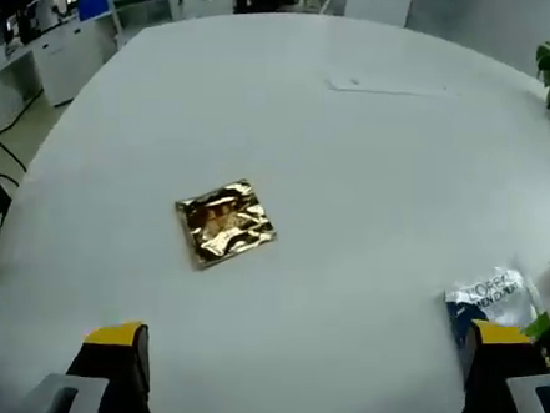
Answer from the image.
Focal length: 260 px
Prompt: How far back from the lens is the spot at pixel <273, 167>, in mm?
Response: About 233 millimeters.

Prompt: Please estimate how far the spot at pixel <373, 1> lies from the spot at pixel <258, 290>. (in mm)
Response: Around 2874 millimeters.

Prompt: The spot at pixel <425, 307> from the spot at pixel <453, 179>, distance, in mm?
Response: Straight line: 153 millimeters.

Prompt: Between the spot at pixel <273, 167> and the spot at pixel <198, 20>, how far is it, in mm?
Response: About 726 millimeters.

